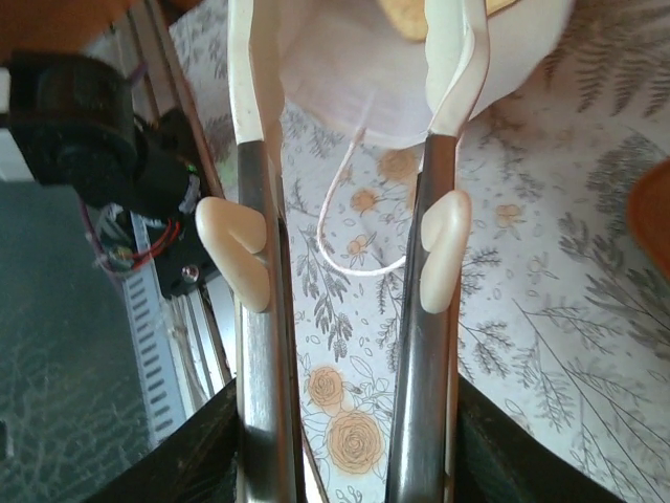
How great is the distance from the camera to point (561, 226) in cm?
25.8

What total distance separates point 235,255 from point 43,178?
27.8 centimetres

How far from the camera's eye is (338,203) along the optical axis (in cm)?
32.7

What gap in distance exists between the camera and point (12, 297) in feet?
1.46

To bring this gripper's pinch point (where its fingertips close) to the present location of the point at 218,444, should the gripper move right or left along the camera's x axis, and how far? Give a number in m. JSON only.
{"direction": "left", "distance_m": 0.022}

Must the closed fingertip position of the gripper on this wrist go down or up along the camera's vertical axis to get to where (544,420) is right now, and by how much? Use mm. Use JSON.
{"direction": "down", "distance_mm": 63}

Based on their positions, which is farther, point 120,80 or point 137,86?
point 137,86

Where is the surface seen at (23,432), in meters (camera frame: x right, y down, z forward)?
(-0.293, 0.165, 0.377)

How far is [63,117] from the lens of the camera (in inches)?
9.90

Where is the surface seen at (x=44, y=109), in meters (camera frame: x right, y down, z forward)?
(-0.182, -0.091, 0.251)

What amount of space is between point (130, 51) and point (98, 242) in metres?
0.26

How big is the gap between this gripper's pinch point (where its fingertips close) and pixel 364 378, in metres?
0.19

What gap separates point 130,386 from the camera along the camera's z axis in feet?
1.14

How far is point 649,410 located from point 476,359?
90 millimetres

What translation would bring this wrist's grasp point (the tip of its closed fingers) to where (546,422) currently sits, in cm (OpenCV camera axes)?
(11.8, 6.4, 13.5)

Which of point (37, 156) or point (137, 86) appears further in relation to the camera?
point (137, 86)

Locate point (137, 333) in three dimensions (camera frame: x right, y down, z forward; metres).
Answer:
(-0.178, 0.070, 0.362)

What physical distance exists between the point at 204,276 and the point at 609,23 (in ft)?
1.18

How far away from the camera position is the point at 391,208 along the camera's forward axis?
1.011 ft

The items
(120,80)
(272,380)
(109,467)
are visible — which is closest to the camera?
(272,380)

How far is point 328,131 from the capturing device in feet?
1.15

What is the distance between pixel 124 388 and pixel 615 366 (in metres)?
0.36

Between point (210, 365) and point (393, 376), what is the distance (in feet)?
0.48

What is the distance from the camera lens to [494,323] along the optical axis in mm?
257

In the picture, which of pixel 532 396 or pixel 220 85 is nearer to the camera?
pixel 532 396

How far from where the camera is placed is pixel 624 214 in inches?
9.69

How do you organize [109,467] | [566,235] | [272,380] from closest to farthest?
[272,380]
[566,235]
[109,467]
